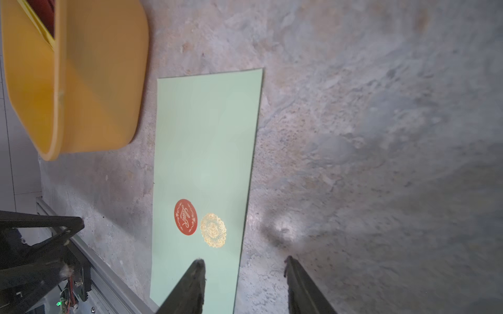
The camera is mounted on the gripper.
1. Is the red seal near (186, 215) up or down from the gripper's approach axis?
It's down.
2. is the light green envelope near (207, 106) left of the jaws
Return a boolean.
true
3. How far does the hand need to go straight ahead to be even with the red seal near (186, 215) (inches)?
2.4 in or so.
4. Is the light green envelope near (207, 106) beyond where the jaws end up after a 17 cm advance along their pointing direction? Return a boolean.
false
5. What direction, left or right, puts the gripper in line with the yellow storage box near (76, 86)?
The yellow storage box near (76, 86)? left.
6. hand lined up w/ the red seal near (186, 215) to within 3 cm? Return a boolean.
false
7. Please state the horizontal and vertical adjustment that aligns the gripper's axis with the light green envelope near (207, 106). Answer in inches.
Move 1.2 in left and 2.6 in up.
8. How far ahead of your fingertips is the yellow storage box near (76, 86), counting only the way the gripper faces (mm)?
Approximately 79 mm.
